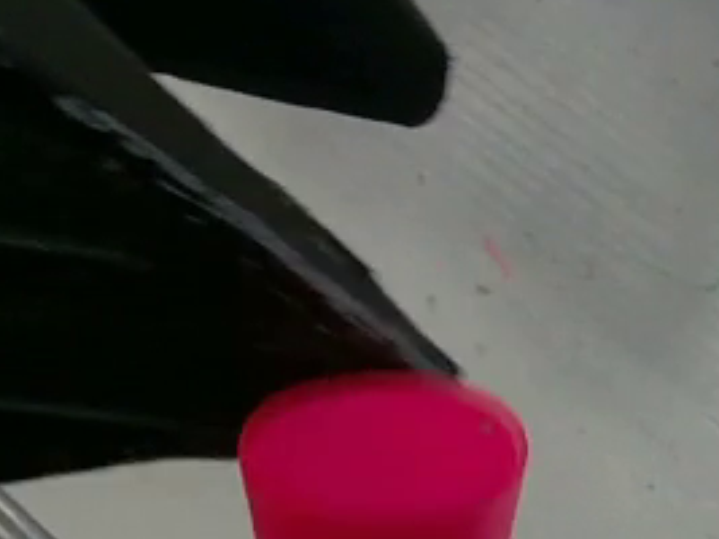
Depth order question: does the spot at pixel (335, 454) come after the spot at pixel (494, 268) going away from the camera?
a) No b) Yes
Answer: a) No
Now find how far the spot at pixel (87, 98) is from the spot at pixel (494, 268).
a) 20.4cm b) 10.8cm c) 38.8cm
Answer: a) 20.4cm
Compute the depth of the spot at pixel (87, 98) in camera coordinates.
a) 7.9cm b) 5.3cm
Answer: a) 7.9cm
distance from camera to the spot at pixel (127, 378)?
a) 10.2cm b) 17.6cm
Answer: a) 10.2cm
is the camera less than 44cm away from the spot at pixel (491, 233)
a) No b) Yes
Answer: b) Yes
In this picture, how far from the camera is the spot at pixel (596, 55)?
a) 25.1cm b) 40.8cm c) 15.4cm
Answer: a) 25.1cm
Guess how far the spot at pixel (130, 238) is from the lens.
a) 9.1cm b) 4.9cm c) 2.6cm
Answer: a) 9.1cm
